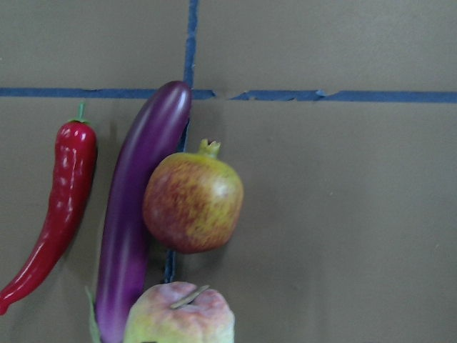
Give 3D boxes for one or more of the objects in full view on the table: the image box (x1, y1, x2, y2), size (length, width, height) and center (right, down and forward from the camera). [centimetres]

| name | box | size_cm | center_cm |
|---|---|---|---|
| red and yellow pomegranate | [143, 139, 243, 254] | [7.2, 7.1, 7.4] | [-2.1, 2.4, 25.8] |

